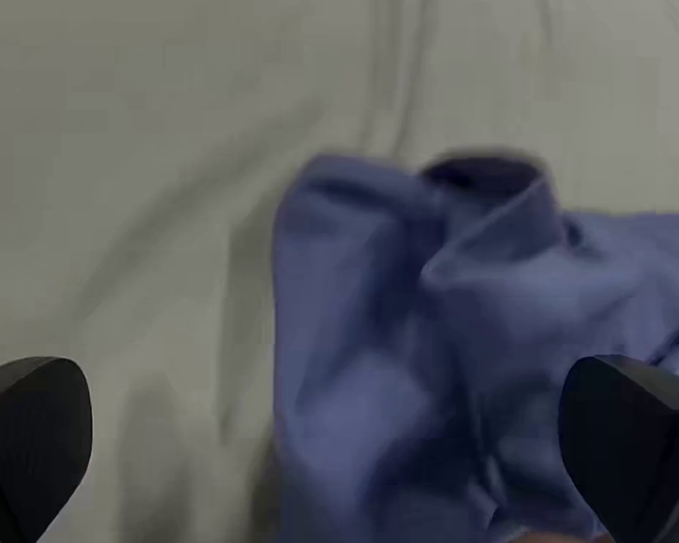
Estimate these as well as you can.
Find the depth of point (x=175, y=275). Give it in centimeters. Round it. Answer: 13 centimeters
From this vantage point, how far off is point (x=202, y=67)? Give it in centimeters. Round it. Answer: 16 centimeters
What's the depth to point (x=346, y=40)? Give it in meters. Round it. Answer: 0.19 meters
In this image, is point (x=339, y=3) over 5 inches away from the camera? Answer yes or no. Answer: Yes
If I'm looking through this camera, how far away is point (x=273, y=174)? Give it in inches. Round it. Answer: 6 inches
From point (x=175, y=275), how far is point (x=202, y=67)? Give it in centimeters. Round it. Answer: 9 centimeters
